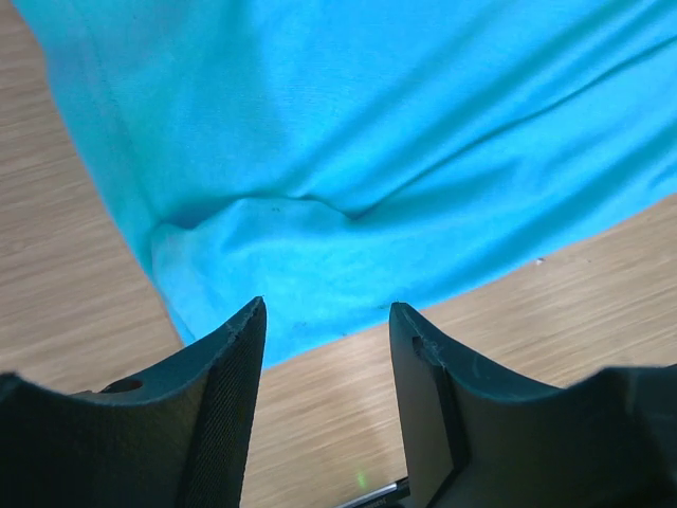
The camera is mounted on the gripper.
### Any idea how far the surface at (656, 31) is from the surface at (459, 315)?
Around 7.6 inches.

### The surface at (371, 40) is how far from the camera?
Around 7.0 inches.

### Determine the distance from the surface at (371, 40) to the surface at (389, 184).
Around 2.7 inches.

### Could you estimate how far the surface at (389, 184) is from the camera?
Around 8.4 inches.

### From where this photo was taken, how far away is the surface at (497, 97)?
Around 8.1 inches.

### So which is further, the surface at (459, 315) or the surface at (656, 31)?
The surface at (459, 315).

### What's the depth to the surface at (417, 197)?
Around 8.7 inches.

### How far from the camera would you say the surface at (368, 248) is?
Around 9.0 inches.

